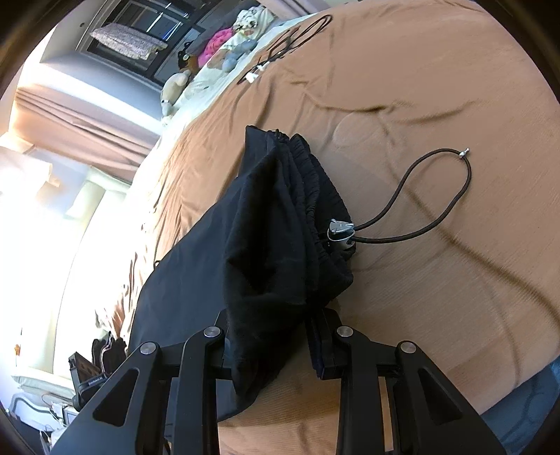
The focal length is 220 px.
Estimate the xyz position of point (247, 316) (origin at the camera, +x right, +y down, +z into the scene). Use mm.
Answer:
(-12, 28, 80)

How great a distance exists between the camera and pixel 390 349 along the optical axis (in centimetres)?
6.7

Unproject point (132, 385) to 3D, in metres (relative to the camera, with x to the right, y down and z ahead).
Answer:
(-0.047, 0.046, 0.050)

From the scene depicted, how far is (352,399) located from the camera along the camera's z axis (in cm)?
4.6

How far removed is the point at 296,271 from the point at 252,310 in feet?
0.086

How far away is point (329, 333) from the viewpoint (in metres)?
0.078

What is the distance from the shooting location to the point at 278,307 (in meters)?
0.084

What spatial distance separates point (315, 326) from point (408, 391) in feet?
0.152

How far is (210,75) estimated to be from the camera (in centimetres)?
80.6

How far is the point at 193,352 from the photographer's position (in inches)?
2.46

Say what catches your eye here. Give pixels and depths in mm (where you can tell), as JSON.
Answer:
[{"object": "gathered elastic waistband", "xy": [315, 182]}, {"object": "black drawstring cord", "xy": [438, 200]}, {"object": "silver toggle", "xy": [340, 231], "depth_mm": 114}, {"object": "pants", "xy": [273, 238]}]

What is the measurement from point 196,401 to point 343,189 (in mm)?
175

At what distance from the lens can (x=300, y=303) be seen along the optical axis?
8.6 cm

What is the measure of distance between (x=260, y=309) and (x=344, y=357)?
0.035m

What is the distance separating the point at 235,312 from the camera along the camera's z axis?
8.0 cm
